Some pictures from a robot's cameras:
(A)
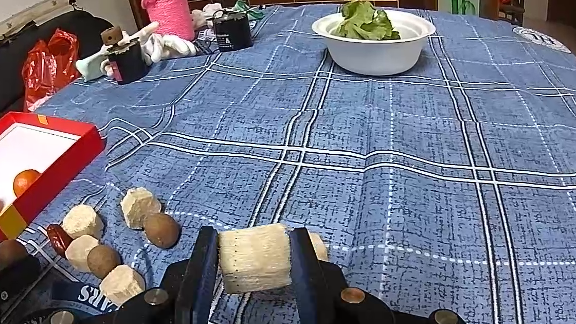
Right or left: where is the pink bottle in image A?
Left.
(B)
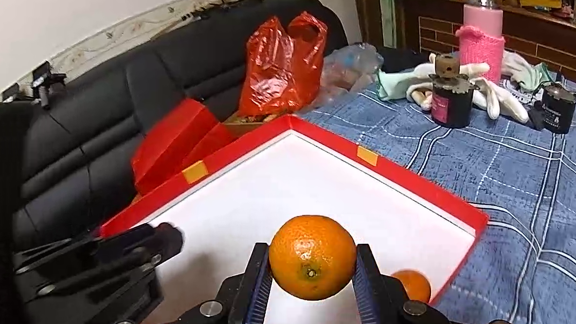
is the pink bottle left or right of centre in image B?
Right.
